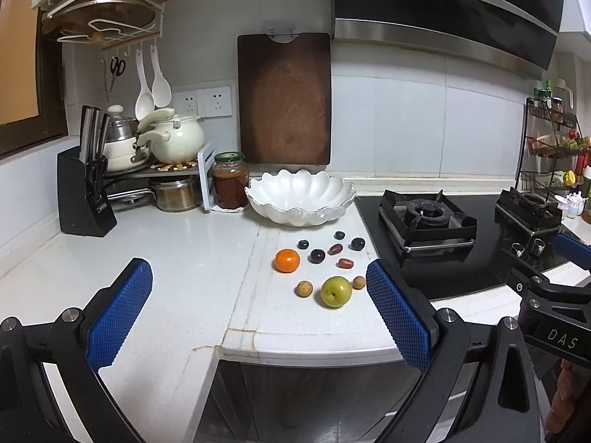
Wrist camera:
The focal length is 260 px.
If this camera image were flipped horizontally once, which side of the green apple at (336, 290) would the black gas hob at (441, 271) be on: right or left?
a: left
b: right
a
Of the black gas hob at (441, 271) or the green apple at (336, 290), which one would someone be wrong to call the one on the left in this photo?
a: the green apple
b: the black gas hob
b
